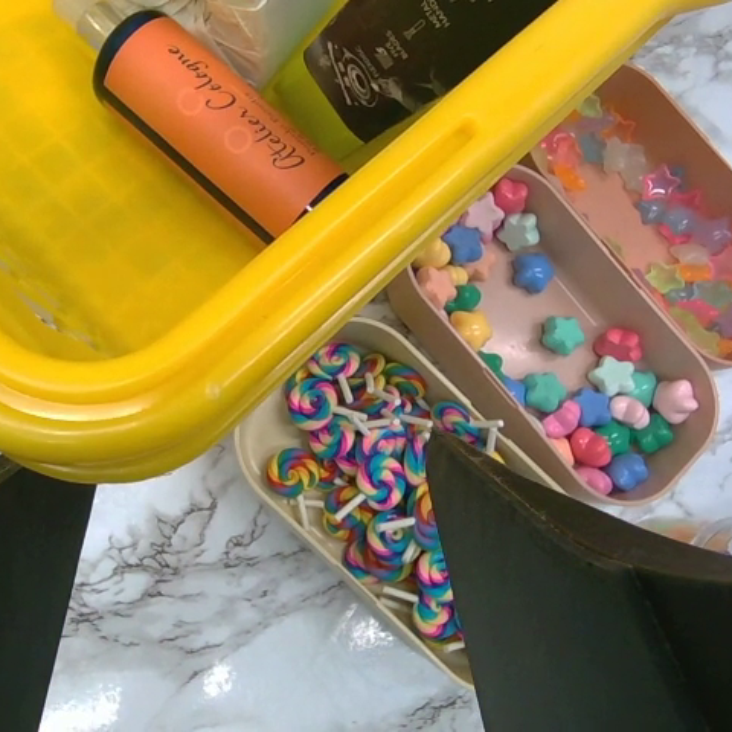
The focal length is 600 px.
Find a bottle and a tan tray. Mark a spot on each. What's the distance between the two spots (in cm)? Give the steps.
Bottle: pixel (159, 77), depth ≈ 27.7 cm
Tan tray: pixel (592, 290), depth ≈ 33.5 cm
Gap in the image plane ≈ 25.0 cm
Depth gap = 33.5 − 27.7 = 5.8 cm
Total distance = √(gap in the image plane² + depth gap²) = √(25.0² + 5.8²) = 25.7 cm
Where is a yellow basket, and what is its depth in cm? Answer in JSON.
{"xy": [6, 156], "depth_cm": 31.4}
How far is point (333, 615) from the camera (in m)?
0.30
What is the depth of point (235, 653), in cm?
29.1
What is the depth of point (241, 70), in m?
0.30
